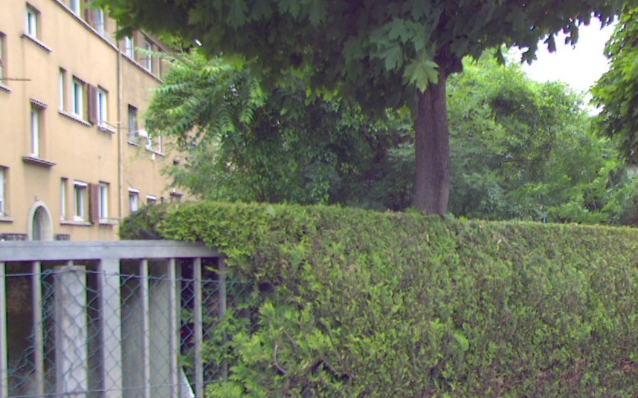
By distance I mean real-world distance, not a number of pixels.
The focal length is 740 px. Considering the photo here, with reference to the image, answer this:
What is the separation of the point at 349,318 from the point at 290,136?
905 cm

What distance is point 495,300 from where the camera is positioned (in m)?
4.59

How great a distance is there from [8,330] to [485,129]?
10240mm

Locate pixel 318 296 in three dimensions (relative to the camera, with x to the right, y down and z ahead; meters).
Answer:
(0.00, 0.49, 3.81)

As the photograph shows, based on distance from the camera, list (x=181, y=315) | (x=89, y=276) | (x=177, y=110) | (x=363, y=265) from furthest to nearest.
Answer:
1. (x=177, y=110)
2. (x=363, y=265)
3. (x=181, y=315)
4. (x=89, y=276)

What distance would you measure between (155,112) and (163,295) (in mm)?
9442

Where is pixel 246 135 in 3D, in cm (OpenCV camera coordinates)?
(-125, -107, 1337)

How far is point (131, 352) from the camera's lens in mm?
3554

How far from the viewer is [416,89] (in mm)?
4688

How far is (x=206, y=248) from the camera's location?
366 centimetres

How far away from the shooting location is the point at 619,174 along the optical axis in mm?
14451

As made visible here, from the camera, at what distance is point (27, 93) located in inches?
752

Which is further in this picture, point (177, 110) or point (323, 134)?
point (323, 134)

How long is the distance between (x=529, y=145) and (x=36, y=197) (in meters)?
12.9

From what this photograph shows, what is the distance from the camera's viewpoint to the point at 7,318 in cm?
310

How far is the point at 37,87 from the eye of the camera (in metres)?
19.7

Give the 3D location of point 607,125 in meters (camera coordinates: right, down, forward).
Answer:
(3.28, -0.81, 8.20)

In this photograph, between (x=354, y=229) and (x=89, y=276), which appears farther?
(x=354, y=229)

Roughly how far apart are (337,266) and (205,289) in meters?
0.69

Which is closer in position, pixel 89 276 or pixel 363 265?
pixel 89 276

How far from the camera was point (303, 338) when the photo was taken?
12.3 ft

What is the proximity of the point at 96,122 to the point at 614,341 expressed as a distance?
21.1 metres

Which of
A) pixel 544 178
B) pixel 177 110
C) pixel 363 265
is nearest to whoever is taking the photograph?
pixel 363 265
